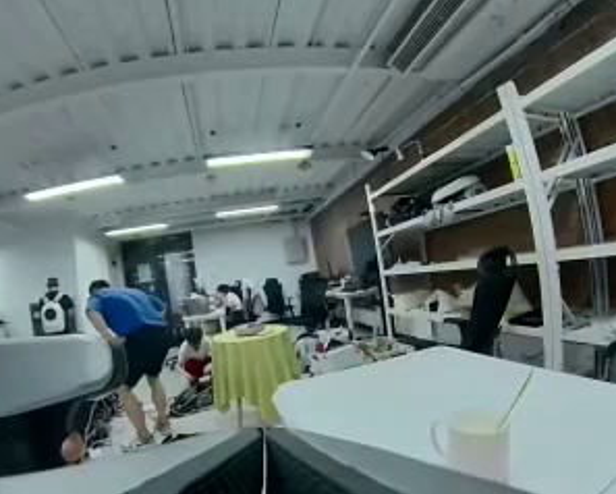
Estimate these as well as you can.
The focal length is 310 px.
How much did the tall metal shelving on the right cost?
Can't tell from the photo
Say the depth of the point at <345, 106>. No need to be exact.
approx. 3.6 m
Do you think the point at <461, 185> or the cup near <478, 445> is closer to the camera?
the cup near <478, 445>
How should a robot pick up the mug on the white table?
Grip it gently and keep it upright
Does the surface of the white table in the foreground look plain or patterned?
Plain, with no pattern
